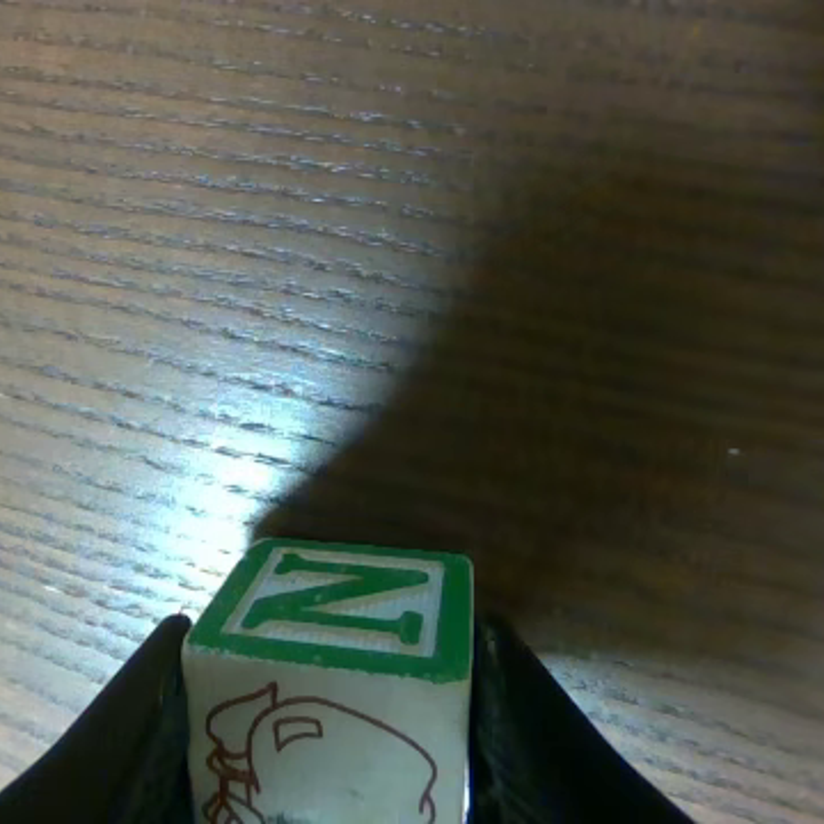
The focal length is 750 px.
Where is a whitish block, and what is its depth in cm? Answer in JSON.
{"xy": [323, 655], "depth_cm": 7.5}
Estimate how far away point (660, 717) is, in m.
0.095
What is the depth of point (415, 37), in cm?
8.5
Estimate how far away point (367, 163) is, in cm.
8.9
